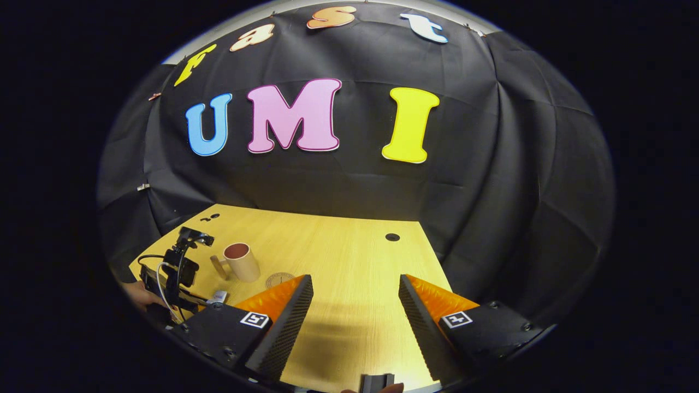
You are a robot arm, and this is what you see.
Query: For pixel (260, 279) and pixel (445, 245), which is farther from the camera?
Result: pixel (445, 245)
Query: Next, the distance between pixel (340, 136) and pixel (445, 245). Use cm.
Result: 71.5
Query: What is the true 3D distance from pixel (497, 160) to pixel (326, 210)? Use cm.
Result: 78.9
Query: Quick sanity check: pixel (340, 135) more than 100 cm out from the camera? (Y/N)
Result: N
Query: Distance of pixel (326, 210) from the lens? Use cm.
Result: 77.0
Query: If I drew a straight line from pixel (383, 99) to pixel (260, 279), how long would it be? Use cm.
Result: 73.2
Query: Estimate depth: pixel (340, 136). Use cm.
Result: 57.7
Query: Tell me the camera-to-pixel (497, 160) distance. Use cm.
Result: 50.5
